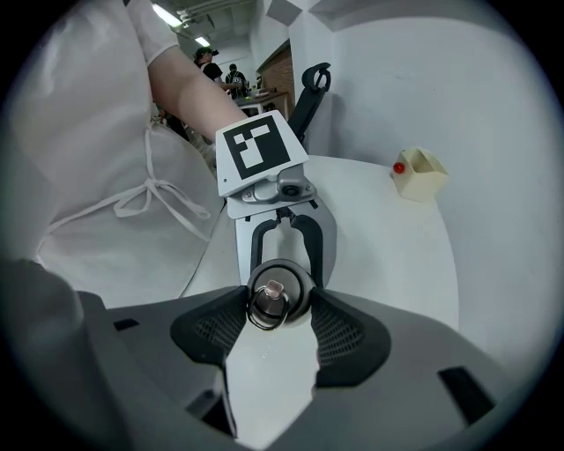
Operator: Does the point at (337,299) lie beyond 5 centimetres of the camera? Write 1 for yes and 0 for no.
Robot: 1
Operator: Give me the range from the camera to the lid at (278,295). Don't use digits.
Robot: Nine centimetres.
Operator: Give me the depth of the point at (379,277). Don't use digits.
Robot: Twenty-one centimetres.
Operator: How far does the lid at (278,295) sit from the point at (379,277)? Don't use digits.
Robot: Twenty-three centimetres.
Operator: If I'm looking through this camera, how far away is the point at (301,129)? Don't use digits.
Robot: Sixty centimetres.
Operator: How far away from the viewer does the point at (326,189) sit? Don't use digits.
Robot: Thirty-four centimetres.
Operator: What's the additional depth of the point at (358,222) compared with the point at (232,125)? Don't use digits.
Robot: Sixteen centimetres.
Operator: How far does the camera sit from the point at (222,248)? Don't use digits.
Robot: Twenty-nine centimetres.
